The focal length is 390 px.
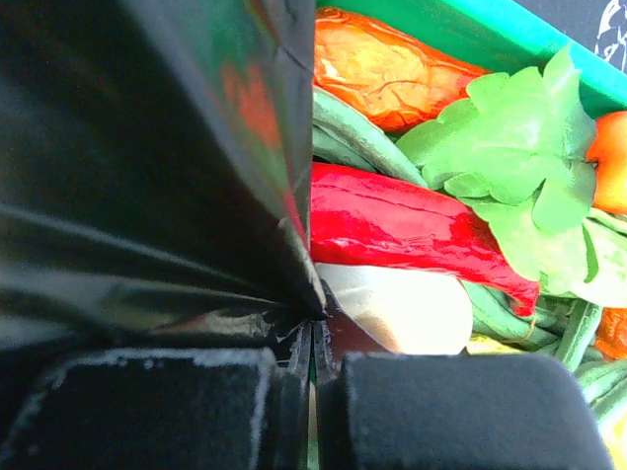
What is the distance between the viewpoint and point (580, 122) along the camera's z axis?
0.479 feet

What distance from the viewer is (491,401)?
0.031 meters

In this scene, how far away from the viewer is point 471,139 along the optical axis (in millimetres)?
134

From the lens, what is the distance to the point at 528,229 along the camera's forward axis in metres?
0.132

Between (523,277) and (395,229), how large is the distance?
4.7cm

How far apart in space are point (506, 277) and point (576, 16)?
7.81 inches

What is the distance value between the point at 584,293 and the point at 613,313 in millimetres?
73

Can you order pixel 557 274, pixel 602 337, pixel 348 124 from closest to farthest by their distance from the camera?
1. pixel 348 124
2. pixel 557 274
3. pixel 602 337

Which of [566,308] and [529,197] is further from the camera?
[566,308]

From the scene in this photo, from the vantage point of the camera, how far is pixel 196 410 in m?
0.032

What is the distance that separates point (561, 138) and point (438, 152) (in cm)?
4.7

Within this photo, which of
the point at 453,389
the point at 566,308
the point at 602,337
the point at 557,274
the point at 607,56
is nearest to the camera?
the point at 453,389

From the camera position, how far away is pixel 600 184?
0.155 meters

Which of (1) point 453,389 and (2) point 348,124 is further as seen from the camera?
(2) point 348,124

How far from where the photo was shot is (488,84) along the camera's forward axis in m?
0.138

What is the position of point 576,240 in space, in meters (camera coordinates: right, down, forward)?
(0.098, 0.002, 0.142)

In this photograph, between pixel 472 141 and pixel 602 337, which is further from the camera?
pixel 602 337

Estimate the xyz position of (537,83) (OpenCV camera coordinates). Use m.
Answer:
(0.079, -0.053, 0.134)

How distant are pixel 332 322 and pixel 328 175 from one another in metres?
0.048

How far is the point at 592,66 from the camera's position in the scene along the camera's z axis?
14.9cm

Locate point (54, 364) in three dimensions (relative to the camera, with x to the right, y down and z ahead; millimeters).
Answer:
(-22, 11, 33)

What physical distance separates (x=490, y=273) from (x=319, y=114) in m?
0.076

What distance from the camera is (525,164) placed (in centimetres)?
13.5
